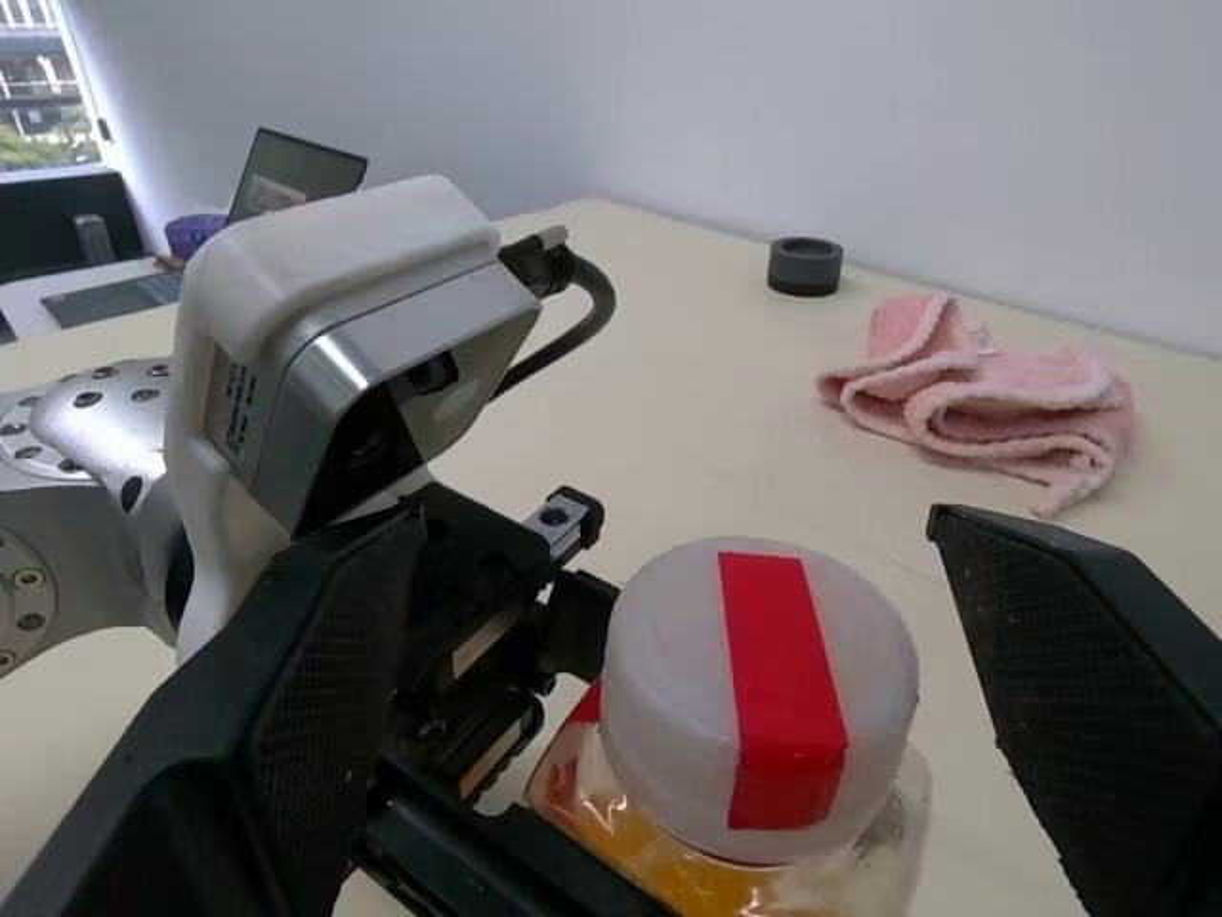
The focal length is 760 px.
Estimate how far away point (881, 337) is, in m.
0.491
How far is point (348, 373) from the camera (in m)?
0.100
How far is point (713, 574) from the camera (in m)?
0.098
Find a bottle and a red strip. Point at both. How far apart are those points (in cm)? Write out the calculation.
Bottle: at (736, 765), depth ~ 8.4 cm
Red strip: at (791, 721), depth ~ 8.6 cm
Difference across the image ~ 0.8 cm
Depth difference = 8.6 - 8.4 = 0.2 cm
Straight-line distance = sqrt(difference across the image**2 + depth difference**2) = sqrt(0.8**2 + 0.2**2) = 0.8 cm
